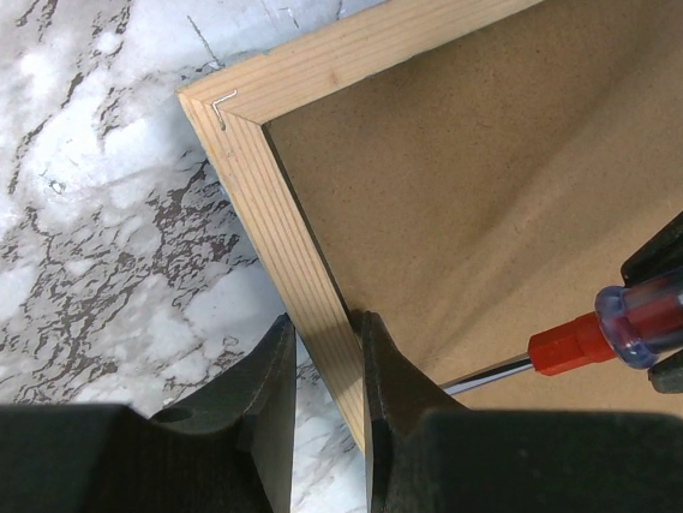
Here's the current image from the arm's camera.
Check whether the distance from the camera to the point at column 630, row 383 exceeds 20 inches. No.
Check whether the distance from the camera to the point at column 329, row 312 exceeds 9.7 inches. No.
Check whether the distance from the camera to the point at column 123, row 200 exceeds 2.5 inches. Yes.
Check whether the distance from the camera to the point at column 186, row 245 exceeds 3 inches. Yes.
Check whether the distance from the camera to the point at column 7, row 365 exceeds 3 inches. Yes.
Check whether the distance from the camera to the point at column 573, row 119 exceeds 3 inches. Yes.
